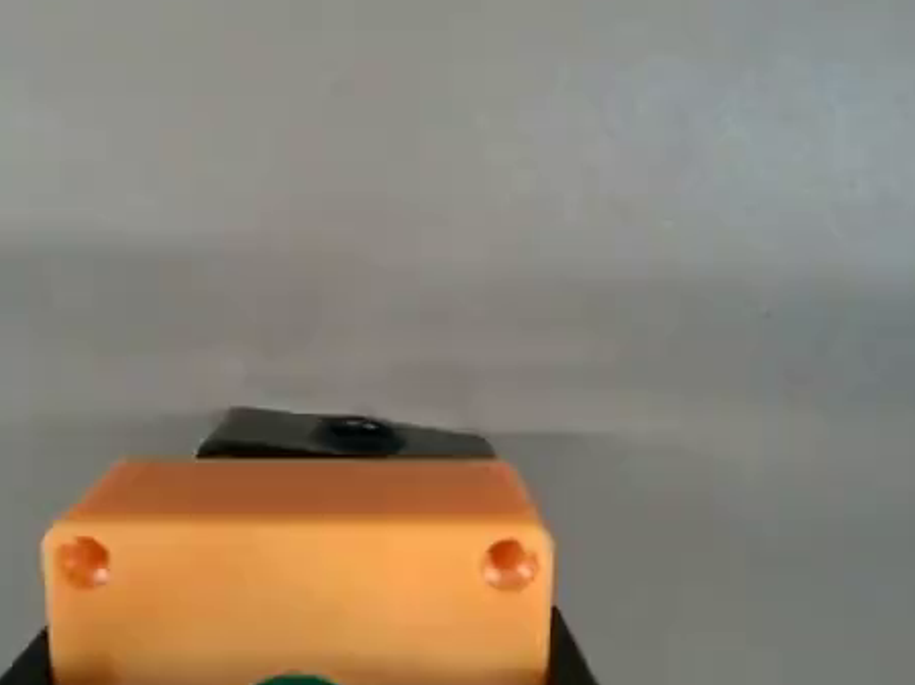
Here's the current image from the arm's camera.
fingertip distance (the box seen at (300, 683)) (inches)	1.5
